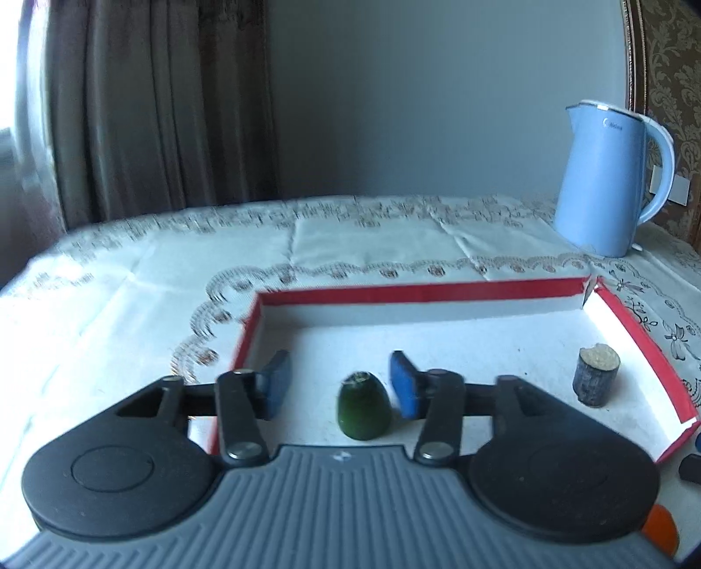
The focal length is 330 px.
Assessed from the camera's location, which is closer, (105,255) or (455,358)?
(455,358)

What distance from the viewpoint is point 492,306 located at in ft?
0.85

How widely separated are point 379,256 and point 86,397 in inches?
12.83

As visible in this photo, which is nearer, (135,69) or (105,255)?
(105,255)

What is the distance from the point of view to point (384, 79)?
3.058 feet

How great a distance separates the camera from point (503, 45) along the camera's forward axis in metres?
0.74

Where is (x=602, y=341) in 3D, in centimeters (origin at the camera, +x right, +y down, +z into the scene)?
(23.4, 5.7, 22.2)

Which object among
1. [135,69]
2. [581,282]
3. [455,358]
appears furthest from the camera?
[135,69]

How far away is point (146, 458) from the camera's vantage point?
0.167 feet

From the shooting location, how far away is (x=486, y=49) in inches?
30.50

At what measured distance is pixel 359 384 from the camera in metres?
0.16

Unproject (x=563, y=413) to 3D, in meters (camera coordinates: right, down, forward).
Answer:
(0.056, 0.035, 0.064)

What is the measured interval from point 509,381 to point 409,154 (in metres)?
1.06

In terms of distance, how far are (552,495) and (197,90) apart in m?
0.98

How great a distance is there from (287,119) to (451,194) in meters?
0.65

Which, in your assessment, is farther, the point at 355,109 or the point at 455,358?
the point at 355,109

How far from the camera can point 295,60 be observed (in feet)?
3.19

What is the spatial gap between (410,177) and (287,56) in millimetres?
635

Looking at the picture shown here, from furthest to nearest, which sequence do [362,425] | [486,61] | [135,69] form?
[486,61], [135,69], [362,425]

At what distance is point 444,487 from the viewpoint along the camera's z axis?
49 mm

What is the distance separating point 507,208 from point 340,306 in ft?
1.39

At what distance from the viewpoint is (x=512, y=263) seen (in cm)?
35.2

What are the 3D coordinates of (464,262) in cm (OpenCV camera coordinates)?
(13.9, -1.8, 35.6)
